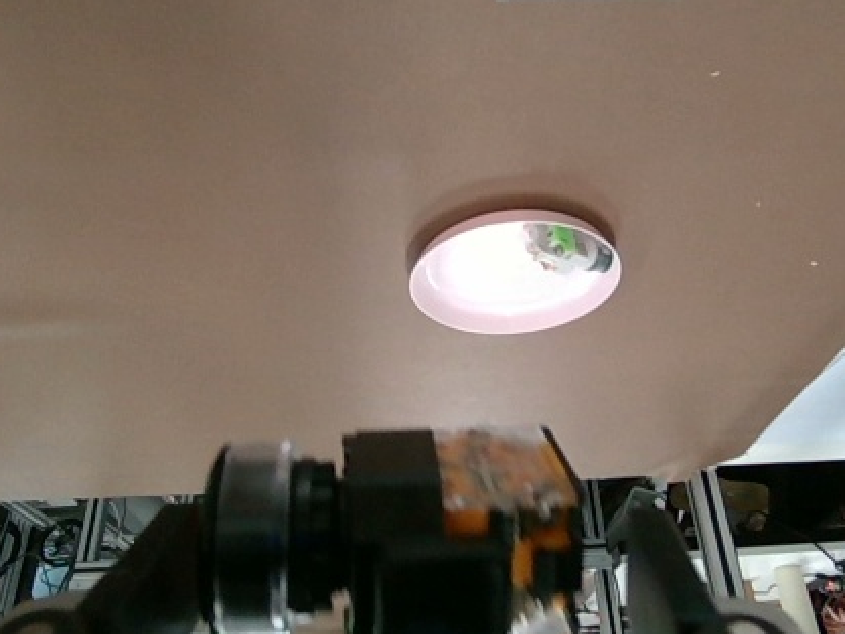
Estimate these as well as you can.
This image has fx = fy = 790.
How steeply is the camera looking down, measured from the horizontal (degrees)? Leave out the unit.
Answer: 29
